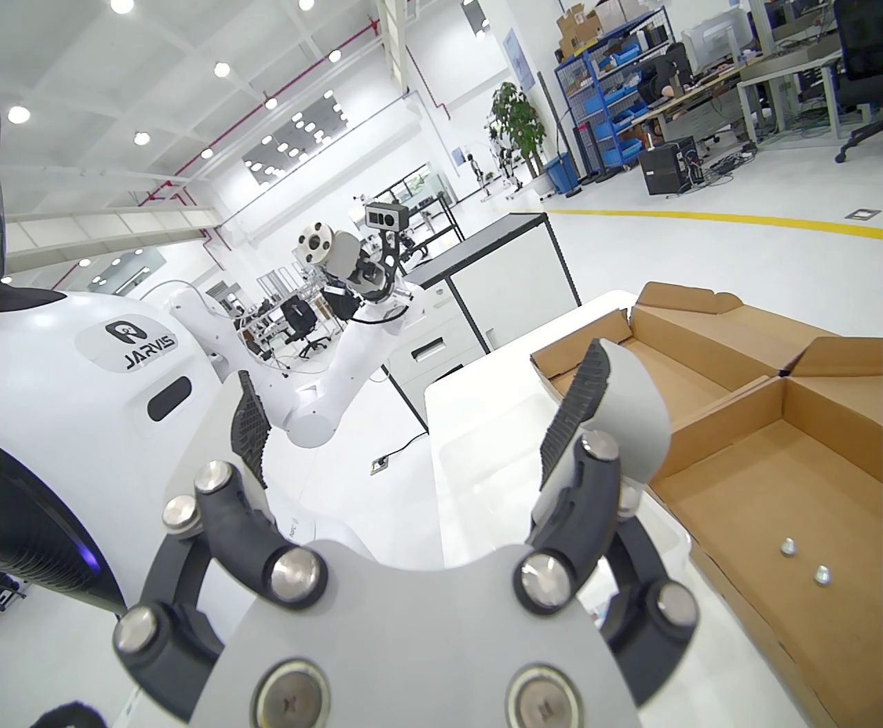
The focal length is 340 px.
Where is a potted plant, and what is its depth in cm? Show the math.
Position in the image: (519, 120)
Opposite edges: (509, 137), (538, 118)
Apparent size = √((538 - 509)² + (137 - 118)²) = 35 px
Physical size ≈ 44.2 cm
Depth = focal length · physical size / apparent size = 340 · 44.2 / 35 = 429.4 cm
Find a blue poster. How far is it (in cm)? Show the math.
Position in the image: (513, 49)
Opposite edges: (507, 35), (530, 89)
Apparent size = √((530 - 507)² + (89 - 35)²) = 59 px
Physical size ≈ 65.8 cm
Depth = focal length · physical size / apparent size = 340 · 65.8 / 59 = 379.2 cm
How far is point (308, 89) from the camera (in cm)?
551.1
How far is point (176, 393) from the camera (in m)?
0.354
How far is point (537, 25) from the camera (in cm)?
352.8
